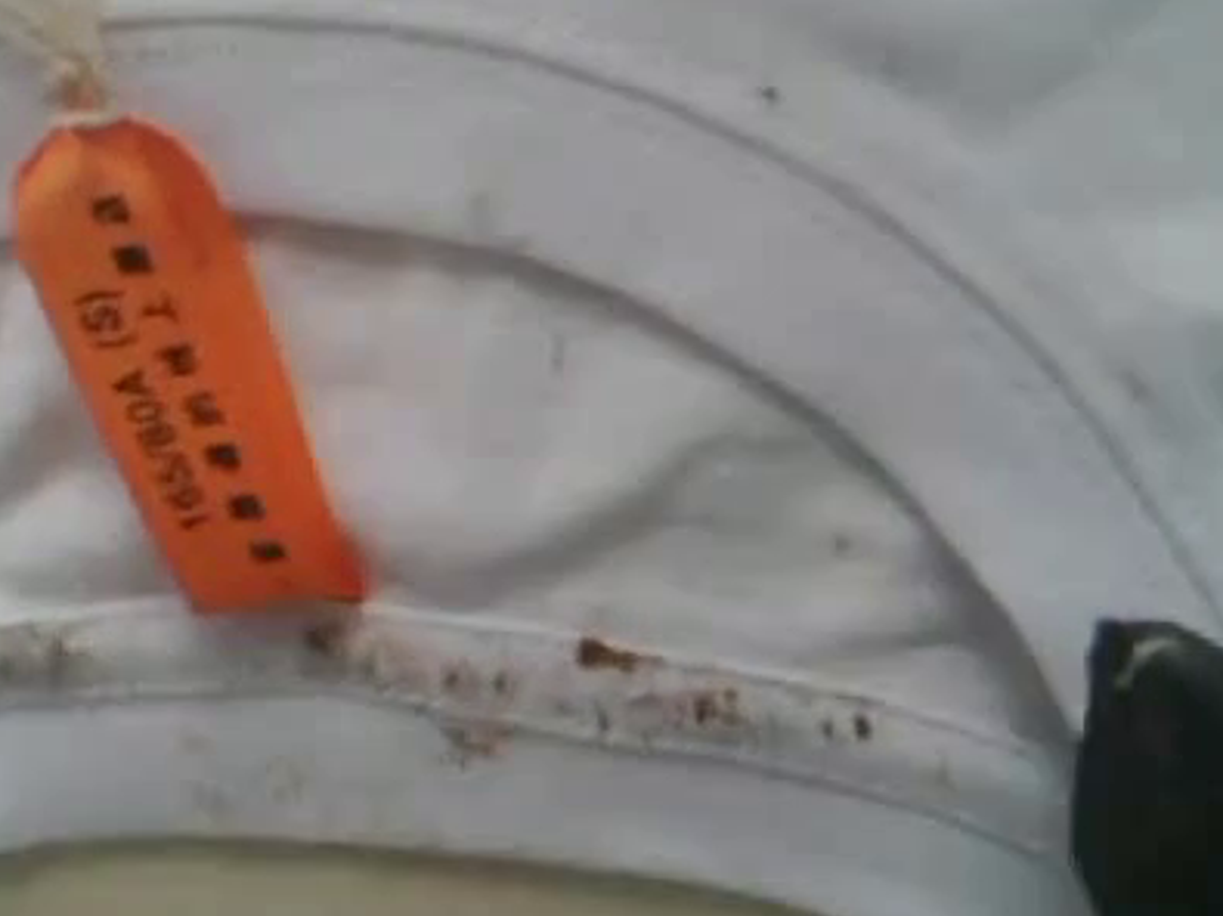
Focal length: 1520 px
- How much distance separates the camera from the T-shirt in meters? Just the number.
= 0.138
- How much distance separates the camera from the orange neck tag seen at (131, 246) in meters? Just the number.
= 0.135
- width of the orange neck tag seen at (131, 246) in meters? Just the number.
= 0.018
